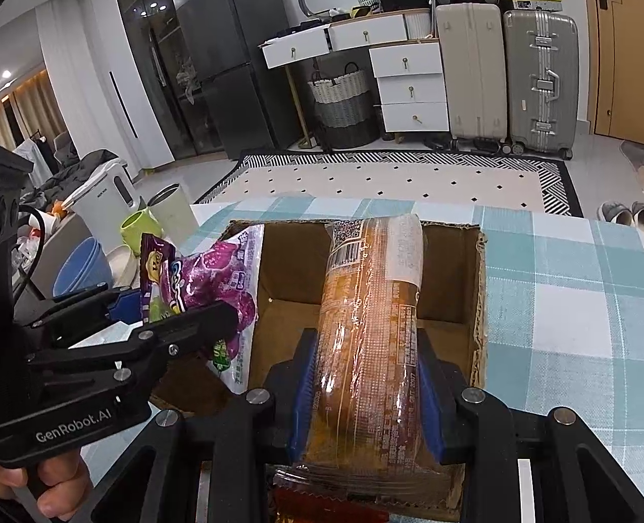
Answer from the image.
Depth reading at the orange packet located at column 370, row 316?
A: 0.23m B: 0.12m C: 0.46m
=> B
What's the distance between the orange packet located at column 370, row 316 and the point at column 482, row 91?
A: 1.18m B: 0.82m C: 2.42m D: 1.69m
=> D
Which sits in front relative to the camera, the point at column 446, row 368 or the point at column 417, row 76?
A: the point at column 417, row 76 B: the point at column 446, row 368
=> B
Which of the point at column 473, row 411 and the point at column 482, row 91 is at the greater distance from the camera?
A: the point at column 482, row 91 B: the point at column 473, row 411
=> A
What's the distance to the point at column 456, row 102 from the camera position?
A: 1.41m B: 0.37m C: 0.90m D: 0.58m
=> A
What's the camera's distance to the point at column 261, row 40?
A: 1.71m B: 1.05m
=> A
